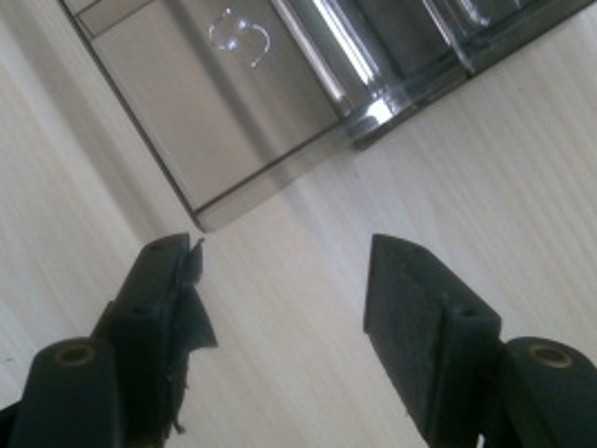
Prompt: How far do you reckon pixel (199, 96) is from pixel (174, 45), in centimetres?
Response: 2.8 centimetres

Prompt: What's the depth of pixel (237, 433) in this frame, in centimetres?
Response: 23.3 centimetres

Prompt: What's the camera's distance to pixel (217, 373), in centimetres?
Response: 23.1 centimetres

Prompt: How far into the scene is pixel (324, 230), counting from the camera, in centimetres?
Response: 24.2 centimetres

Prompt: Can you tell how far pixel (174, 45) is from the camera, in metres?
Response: 0.231 metres

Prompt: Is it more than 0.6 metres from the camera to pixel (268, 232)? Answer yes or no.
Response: no

